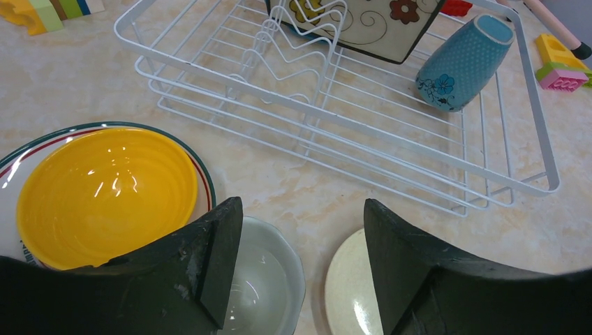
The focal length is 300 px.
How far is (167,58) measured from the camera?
241 millimetres

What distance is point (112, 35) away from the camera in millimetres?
398

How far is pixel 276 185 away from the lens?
1.085ft

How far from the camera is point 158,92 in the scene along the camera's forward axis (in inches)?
12.56

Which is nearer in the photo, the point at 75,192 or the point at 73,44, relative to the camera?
the point at 75,192

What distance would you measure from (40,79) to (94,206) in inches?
8.28

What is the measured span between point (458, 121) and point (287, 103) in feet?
1.040

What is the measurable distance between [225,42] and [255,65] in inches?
2.27

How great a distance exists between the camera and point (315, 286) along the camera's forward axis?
28.4cm

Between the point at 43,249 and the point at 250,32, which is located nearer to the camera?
the point at 43,249

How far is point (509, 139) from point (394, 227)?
449mm

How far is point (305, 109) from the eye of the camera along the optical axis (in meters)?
0.249

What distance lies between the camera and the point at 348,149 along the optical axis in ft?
1.238

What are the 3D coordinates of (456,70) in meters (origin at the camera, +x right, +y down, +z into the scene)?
(0.193, -0.120, 0.372)

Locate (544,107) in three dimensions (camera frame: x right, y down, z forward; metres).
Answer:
(0.417, -0.102, 0.509)

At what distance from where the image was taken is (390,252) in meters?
0.103

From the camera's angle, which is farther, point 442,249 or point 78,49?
point 78,49
